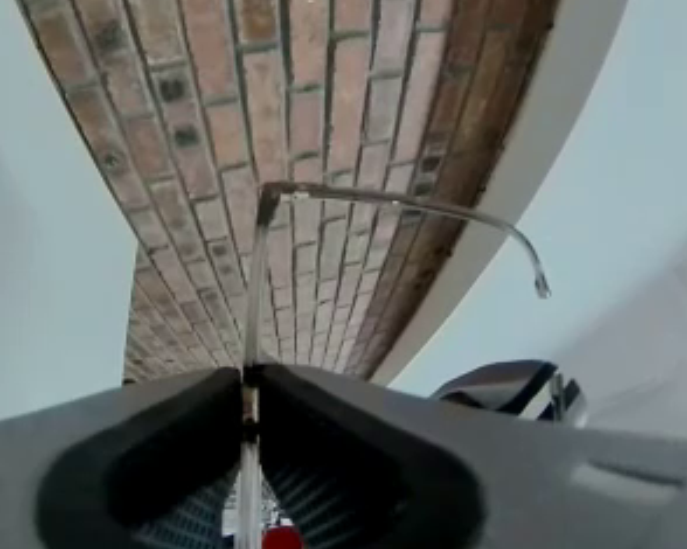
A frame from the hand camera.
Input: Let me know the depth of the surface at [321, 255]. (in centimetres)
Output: About 82 centimetres from the camera.
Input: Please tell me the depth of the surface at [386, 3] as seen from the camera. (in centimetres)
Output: The camera is 36 centimetres from the surface at [386, 3].
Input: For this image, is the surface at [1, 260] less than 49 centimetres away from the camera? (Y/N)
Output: Y
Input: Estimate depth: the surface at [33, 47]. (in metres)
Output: 0.24 metres from the camera.
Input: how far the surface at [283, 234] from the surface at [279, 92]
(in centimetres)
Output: 33 centimetres or so.
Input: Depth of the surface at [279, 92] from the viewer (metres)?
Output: Its depth is about 0.43 metres.
